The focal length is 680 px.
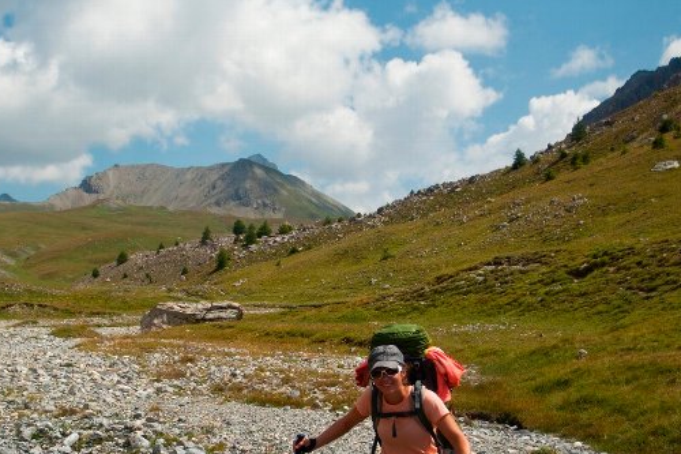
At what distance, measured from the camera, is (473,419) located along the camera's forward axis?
23391 millimetres

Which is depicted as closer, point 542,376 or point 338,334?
point 542,376

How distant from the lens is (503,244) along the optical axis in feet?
217

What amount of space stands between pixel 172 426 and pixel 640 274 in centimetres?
1502

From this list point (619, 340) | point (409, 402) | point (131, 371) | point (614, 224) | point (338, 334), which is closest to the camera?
point (409, 402)

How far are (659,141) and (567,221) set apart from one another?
17739 mm

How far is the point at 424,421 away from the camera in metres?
7.99

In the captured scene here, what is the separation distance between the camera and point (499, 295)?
49269mm

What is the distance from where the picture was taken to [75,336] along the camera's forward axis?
183 feet

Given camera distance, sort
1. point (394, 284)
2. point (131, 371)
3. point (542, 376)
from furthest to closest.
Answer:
1. point (394, 284)
2. point (131, 371)
3. point (542, 376)

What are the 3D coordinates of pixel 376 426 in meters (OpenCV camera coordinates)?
(0.39, 2.46, 8.31)

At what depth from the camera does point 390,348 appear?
8.20 m

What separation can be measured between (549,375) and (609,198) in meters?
12.3

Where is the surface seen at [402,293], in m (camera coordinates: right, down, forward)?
(5.05, 6.25, 62.50)

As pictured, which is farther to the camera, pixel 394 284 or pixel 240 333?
pixel 394 284

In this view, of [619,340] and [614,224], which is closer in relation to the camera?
[614,224]

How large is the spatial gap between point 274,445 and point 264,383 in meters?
10.6

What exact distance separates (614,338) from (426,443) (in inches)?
476

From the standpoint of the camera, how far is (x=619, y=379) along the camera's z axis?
870 inches

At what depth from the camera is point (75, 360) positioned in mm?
36208

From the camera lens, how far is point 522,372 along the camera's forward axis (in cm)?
2801

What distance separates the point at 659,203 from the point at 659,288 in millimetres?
1593

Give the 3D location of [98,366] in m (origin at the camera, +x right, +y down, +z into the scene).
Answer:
(-13.24, 7.62, 34.61)
